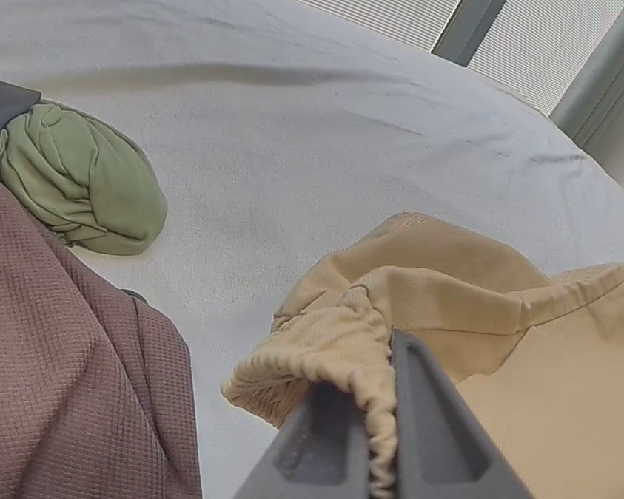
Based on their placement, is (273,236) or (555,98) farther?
(555,98)

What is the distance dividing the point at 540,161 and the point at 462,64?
2.366 feet

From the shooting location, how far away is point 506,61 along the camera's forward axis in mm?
1333

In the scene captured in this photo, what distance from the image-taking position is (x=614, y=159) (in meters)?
1.612

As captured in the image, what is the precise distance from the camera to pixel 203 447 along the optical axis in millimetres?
206

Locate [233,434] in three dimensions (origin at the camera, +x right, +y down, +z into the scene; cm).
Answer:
(-4.5, 10.5, 21.7)

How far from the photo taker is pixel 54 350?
170mm

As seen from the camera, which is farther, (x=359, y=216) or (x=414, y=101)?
(x=414, y=101)

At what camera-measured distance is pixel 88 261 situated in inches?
9.58

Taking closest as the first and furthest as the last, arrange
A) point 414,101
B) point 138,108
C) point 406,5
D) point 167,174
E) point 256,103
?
1. point 167,174
2. point 138,108
3. point 256,103
4. point 414,101
5. point 406,5

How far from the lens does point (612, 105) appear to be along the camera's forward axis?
1473 mm

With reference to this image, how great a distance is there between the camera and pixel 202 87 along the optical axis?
41.6 centimetres

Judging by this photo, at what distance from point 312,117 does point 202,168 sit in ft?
0.646

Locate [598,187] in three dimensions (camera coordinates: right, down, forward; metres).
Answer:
(0.763, -0.126, 0.852)

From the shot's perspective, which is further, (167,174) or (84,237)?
(167,174)

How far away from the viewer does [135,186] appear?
0.252m

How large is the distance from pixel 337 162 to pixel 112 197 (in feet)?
0.850

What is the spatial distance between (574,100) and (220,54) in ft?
5.655

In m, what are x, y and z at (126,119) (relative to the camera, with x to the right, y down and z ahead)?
(-0.176, -0.111, 0.331)

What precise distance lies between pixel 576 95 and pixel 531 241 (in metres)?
1.507

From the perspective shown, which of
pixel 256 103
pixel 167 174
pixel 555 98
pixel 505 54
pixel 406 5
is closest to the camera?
pixel 167 174

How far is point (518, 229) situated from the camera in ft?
1.609

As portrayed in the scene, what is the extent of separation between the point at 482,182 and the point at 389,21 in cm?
97.6
